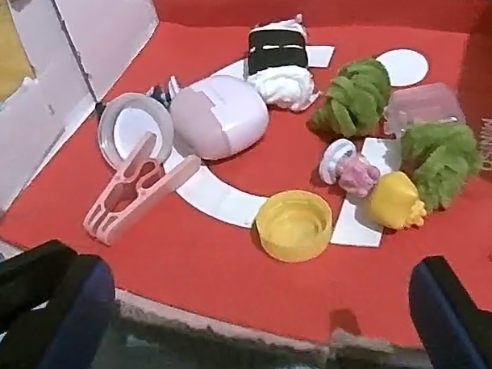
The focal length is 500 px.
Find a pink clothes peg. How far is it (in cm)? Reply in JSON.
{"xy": [134, 196], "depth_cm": 22.8}
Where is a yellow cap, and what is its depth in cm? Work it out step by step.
Position in the image: (293, 226)
Endpoints: (252, 226), (333, 226)
Size in pixels = 333 − 252 = 81 px
Actual size ≈ 3.3 cm
Distance = focal length × actual size ÷ size in pixels = 500 × 3.3 ÷ 81 = 20.4 cm
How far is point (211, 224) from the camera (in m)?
0.217
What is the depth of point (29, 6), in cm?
25.3
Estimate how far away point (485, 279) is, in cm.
16.4
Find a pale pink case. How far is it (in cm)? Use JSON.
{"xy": [220, 123], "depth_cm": 23.4}
